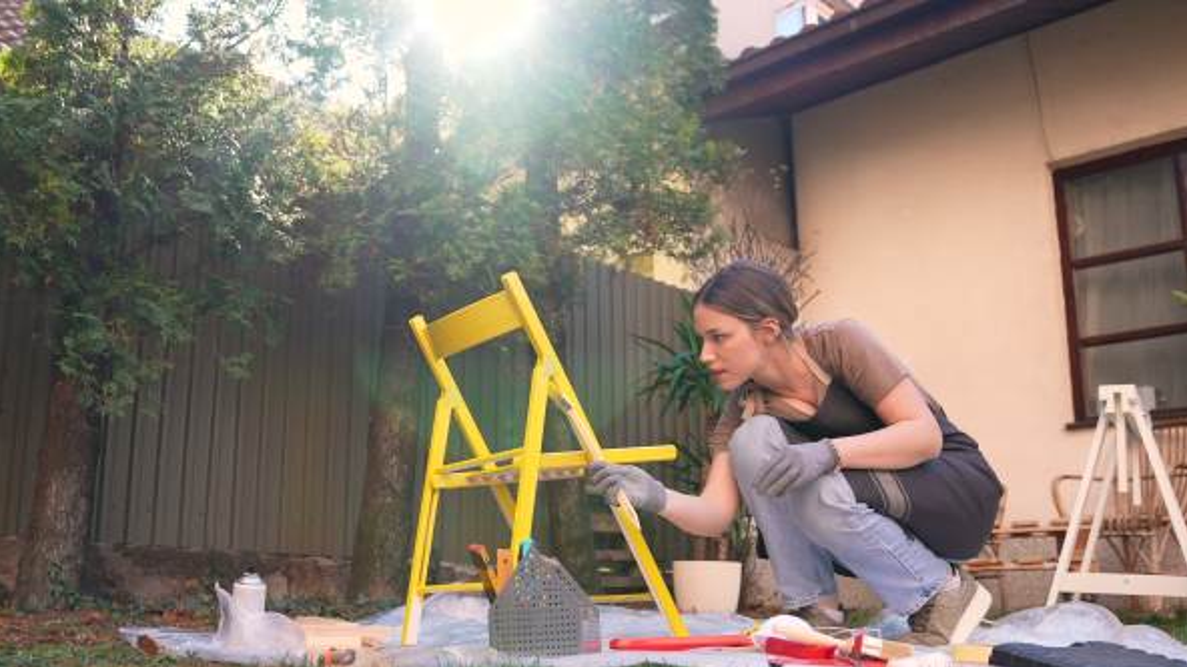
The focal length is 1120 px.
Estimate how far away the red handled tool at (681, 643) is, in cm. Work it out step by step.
Edges: (609, 645), (751, 640)
Real size across the view ≈ 31.9 cm
Apparent size = √((751 − 609)² + (645 − 640)²) = 142 px
Depth = focal length × real size / apparent size = 1120 × 31.9 / 142 = 251.6 cm
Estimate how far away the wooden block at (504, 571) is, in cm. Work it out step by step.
Edges: (504, 548), (501, 593)
Real size across the view ≈ 12.2 cm
Apparent size = √((504 − 501)² + (593 − 548)²) = 45 px
Depth = focal length × real size / apparent size = 1120 × 12.2 / 45 = 303.6 cm
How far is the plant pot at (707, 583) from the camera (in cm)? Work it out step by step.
Edges: (673, 587), (741, 587)
Real size across the view ≈ 32.1 cm
Apparent size = 741 − 673 = 68 px
Depth = focal length × real size / apparent size = 1120 × 32.1 / 68 = 528.7 cm
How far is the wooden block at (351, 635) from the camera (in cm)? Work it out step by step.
Edges: (301, 634), (398, 634)
Real size across the view ≈ 24.1 cm
Apparent size = 398 − 301 = 97 px
Depth = focal length × real size / apparent size = 1120 × 24.1 / 97 = 278.3 cm
